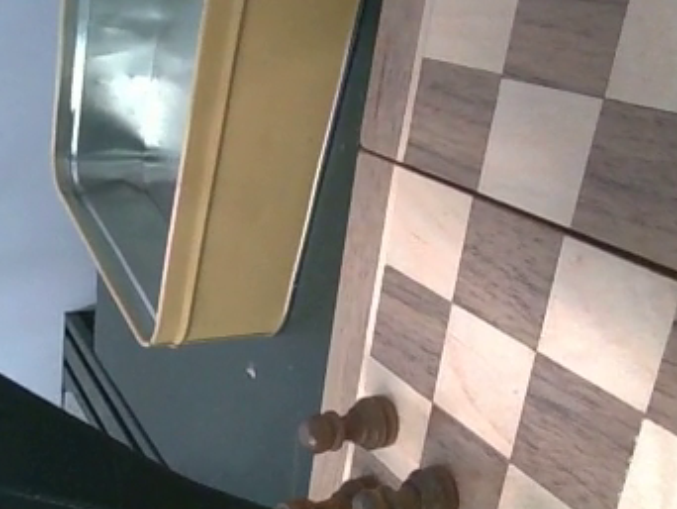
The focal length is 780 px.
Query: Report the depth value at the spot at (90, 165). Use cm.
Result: I'd estimate 44.1 cm.
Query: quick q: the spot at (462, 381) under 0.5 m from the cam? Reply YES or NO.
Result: YES
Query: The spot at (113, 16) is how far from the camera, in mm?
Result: Roughly 407 mm from the viewpoint.
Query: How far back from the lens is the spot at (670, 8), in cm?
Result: The spot at (670, 8) sits about 14.9 cm away.
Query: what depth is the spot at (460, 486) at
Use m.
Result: Close to 0.204 m.
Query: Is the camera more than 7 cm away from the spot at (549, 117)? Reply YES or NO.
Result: YES
